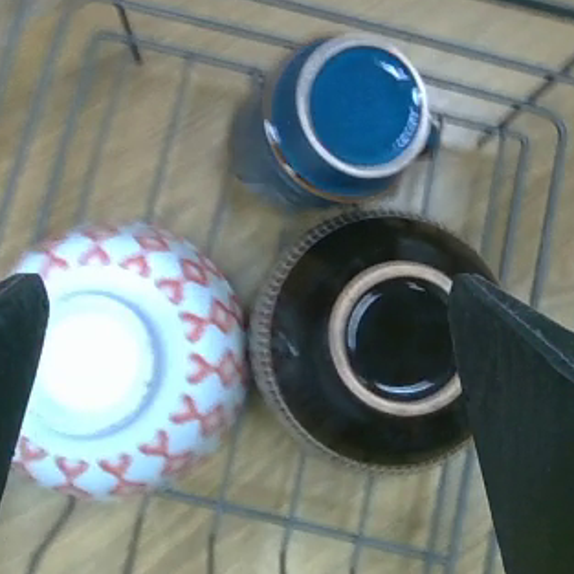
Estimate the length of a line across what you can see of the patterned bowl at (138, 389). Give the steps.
Physical size ~ 10.3 cm
Edges: (130, 224), (130, 494)
Size in pixels = 494 - 224 = 270 px
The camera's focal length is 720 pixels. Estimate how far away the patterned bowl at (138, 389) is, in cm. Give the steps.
Distance from the camera = focal length * physical size / size in pixels = 720 * 10.3 / 270 = 27.5 cm
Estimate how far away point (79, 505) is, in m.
0.318
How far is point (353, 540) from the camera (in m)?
0.320
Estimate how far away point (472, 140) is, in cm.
35.9
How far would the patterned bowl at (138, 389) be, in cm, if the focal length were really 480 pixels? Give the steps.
Distance from the camera = focal length * physical size / size in pixels = 480 * 10.3 / 270 = 18.3 cm
